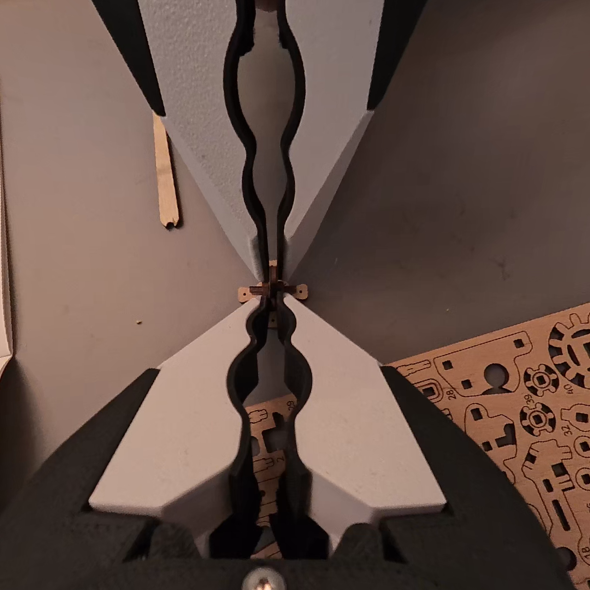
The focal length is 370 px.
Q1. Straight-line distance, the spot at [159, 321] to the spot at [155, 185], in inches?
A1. Roughly 2.6 inches in a straight line.

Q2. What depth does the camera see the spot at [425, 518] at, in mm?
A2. Approximately 61 millimeters.

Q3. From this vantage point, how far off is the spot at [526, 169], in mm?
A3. The camera is 175 millimeters from the spot at [526, 169].

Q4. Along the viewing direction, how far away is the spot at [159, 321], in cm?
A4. The spot at [159, 321] sits about 15.6 centimeters away.

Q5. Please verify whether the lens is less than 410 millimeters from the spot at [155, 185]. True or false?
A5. true

